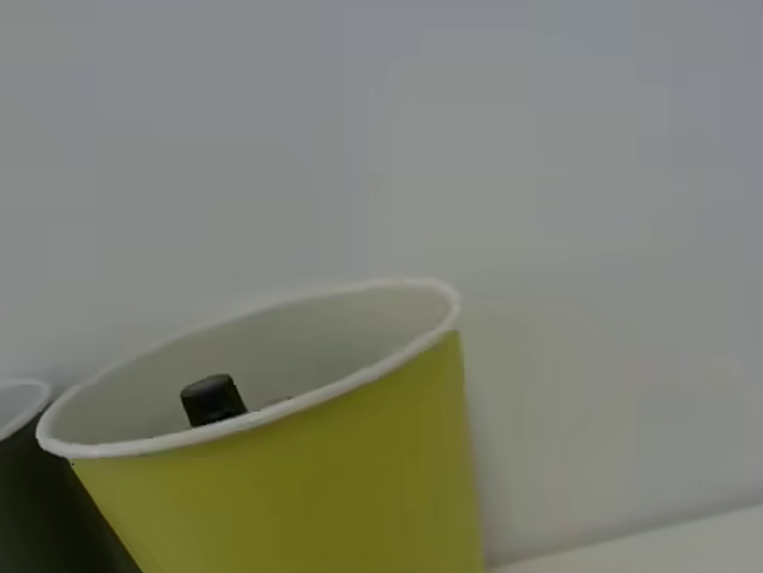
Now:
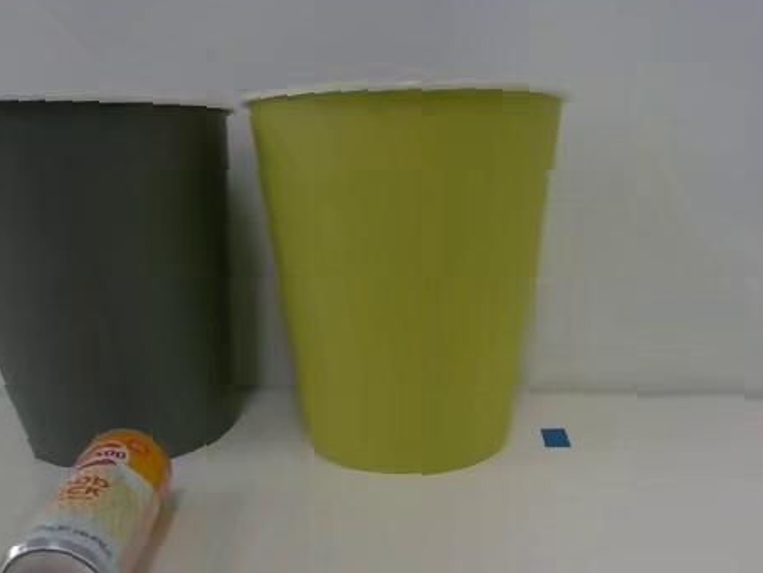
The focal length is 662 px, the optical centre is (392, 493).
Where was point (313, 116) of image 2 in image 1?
[126, 474]
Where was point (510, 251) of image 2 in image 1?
[439, 523]
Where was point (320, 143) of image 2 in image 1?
[147, 499]
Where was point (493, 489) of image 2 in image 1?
out of view
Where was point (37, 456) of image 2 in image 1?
out of view
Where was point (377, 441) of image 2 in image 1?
out of view
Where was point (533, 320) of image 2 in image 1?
[490, 490]
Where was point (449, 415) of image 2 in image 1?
out of view
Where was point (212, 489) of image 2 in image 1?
out of view
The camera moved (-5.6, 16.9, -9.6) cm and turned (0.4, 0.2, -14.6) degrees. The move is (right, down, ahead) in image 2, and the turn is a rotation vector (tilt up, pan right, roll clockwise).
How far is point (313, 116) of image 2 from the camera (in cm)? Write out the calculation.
Match in image 1: (126, 474)
Lens distortion: small
With the camera's turn undone = (126, 474) rotated by (-0.4, -0.2, 14.6) degrees = (136, 412)
Shift in y = 412 - 116 = 296 px
Pixels from centre = 412 - 493 = -81 px
Depth = (focal length * move down - pixels from centre * move ahead) / shift = (662 * 16.9 - (-81) * (-9.6)) / 296 = (11187.8 - 777.6) / 296 = 10410.2 / 296 = 35.2 cm
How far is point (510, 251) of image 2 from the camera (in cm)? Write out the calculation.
Match in image 1: (439, 523)
Lens distortion: small
With the camera's turn undone = (439, 523) rotated by (-0.4, -0.2, 14.6) degrees = (427, 538)
Shift in y = 538 - 251 = 287 px
Pixels from centre = 538 - 493 = 45 px
Depth = (focal length * move down - pixels from centre * move ahead) / shift = (662 * 16.9 - 45 * (-9.6)) / 287 = (11187.8 - (-432)) / 287 = 11619.8 / 287 = 40.5 cm
